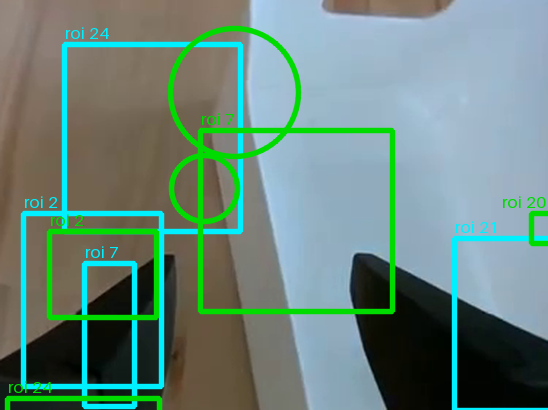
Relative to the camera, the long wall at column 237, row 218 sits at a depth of 18.4 cm.
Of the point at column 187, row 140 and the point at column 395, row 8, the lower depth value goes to the point at column 187, row 140.
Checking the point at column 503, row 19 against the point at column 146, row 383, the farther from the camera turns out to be the point at column 503, row 19.
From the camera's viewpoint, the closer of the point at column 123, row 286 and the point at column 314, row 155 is the point at column 123, row 286.
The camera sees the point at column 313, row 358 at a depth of 19.8 cm.
